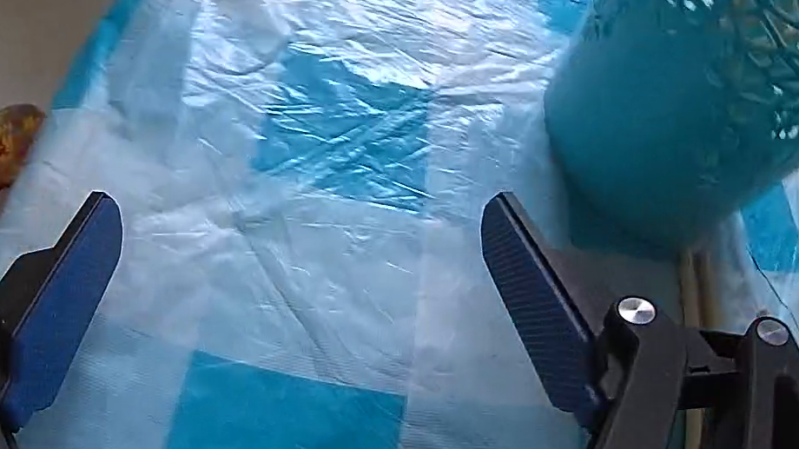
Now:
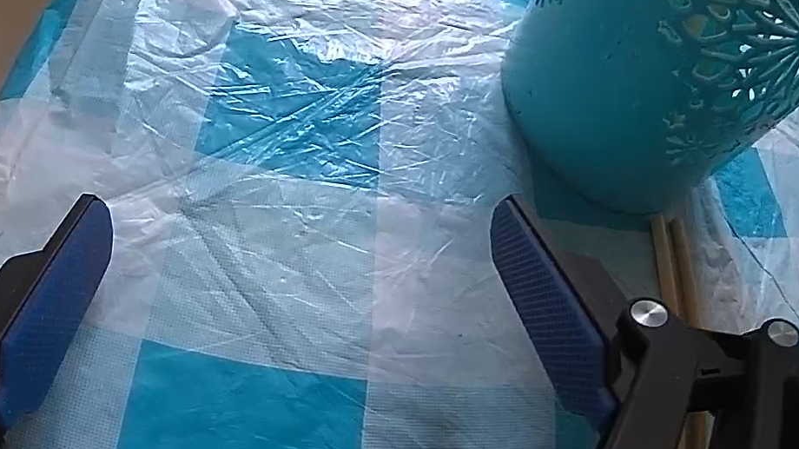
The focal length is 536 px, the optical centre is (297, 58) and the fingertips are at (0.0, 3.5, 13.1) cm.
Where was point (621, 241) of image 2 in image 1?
[647, 270]
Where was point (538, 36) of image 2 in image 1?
[582, 68]
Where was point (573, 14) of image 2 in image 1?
[618, 50]
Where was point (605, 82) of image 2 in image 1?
[646, 117]
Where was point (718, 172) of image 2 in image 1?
[746, 208]
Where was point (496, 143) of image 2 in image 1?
[536, 171]
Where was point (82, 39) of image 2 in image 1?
[140, 52]
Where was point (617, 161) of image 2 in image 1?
[651, 194]
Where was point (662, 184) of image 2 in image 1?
[691, 217]
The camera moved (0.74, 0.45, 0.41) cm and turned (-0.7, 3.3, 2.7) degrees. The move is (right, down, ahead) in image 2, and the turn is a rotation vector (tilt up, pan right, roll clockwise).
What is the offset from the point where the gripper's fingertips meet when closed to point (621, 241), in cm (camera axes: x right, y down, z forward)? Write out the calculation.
Same point in image 1: (647, 270)
Lens distortion: too large to triangulate
Depth by eye ≈ 14.9 cm
Right of the camera ≈ 10.9 cm
Down from the camera ≈ 6.2 cm
From the fingertips = (right, down, depth) - fingertips = (10.9, 6.2, 14.9) - (0.0, 3.5, 13.1) = (10.9, 2.7, 1.8) cm
Is that point where the fingertips would close? no
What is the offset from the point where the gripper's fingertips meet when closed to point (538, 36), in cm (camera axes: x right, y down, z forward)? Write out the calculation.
Same point in image 1: (582, 68)
Lens distortion: too large to triangulate
Depth by eye ≈ 16.8 cm
Right of the camera ≈ 8.1 cm
Down from the camera ≈ -0.8 cm
From the fingertips = (right, down, depth) - fingertips = (8.1, -0.8, 16.8) - (0.0, 3.5, 13.1) = (8.1, -4.3, 3.7) cm
Is that point where the fingertips would close? no
